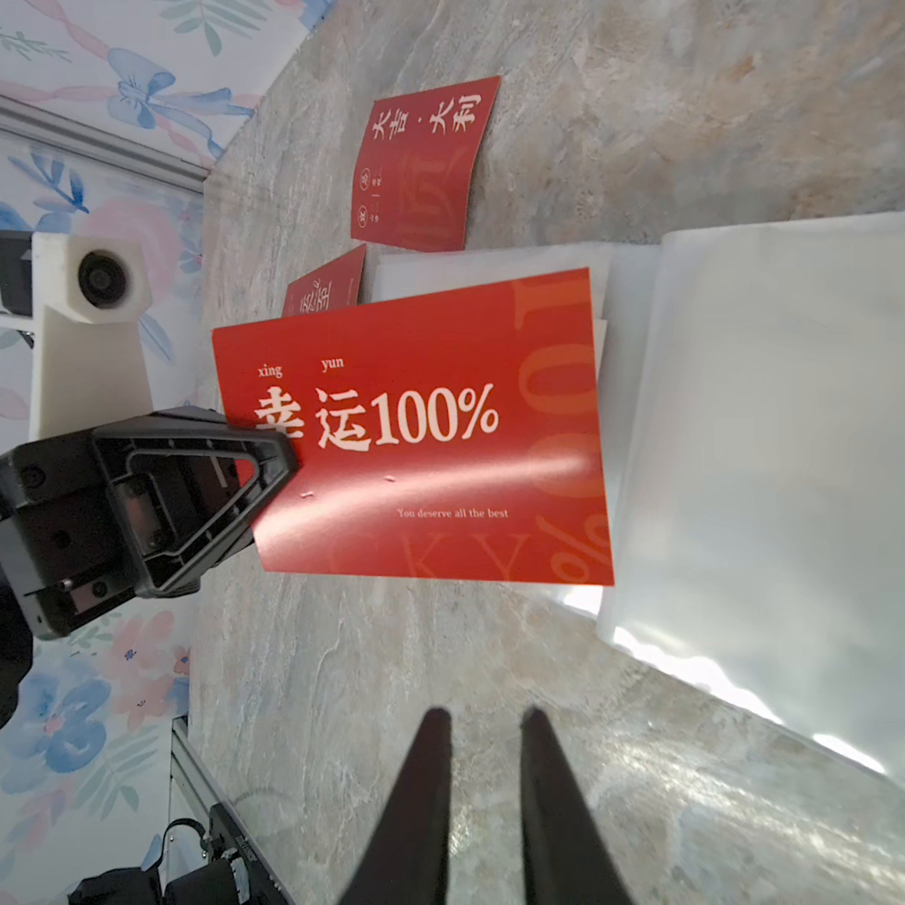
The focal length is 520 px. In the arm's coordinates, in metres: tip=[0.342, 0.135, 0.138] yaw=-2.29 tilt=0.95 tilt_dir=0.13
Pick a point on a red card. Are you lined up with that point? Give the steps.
Red card: at (431, 399)
Going straight down, the gripper lands at: (744, 631)
Offset right in the image: about -0.063 m
Offset up in the image: about 0.069 m
Image right, in the arm's axes = (cos(yaw), sin(yaw)) = (cos(-2.29), sin(-2.29)) = (-0.659, -0.752)
Image up, in the arm's axes = (-sin(yaw), cos(yaw)) = (0.752, -0.659)
Move = offset right * image right + offset up * image up = -0.063 * (-0.659, -0.752) + 0.069 * (0.752, -0.659) = (0.093, 0.002) m
New position = tip + move = (0.342, 0.135) + (0.093, 0.002) = (0.435, 0.137) m
Length of the move = sqrt(0.093^2 + 0.002^2) = 0.093 m
Lined up (within 0.02 m)? 0.093 >= 0.02, so no
